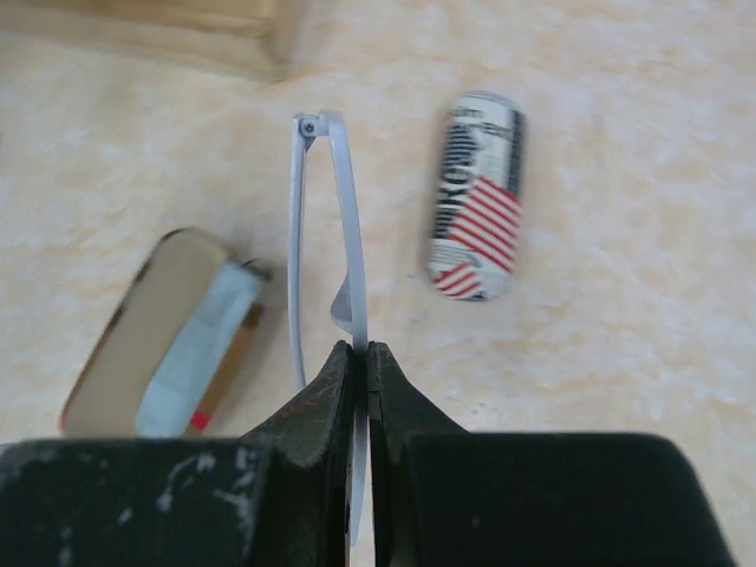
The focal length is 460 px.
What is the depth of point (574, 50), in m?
0.39
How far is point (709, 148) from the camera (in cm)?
37.5
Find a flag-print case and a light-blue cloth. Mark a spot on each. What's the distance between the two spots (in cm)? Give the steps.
Flag-print case: pixel (478, 209), depth ~ 32.3 cm
Light-blue cloth: pixel (174, 392), depth ~ 31.7 cm
Gap across the image ~ 24.6 cm
Depth gap = 32.3 - 31.7 = 0.6 cm
Straight-line distance = sqrt(gap across the image**2 + depth gap**2) = sqrt(24.6**2 + 0.6**2) = 24.6 cm
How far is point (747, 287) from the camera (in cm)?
35.4
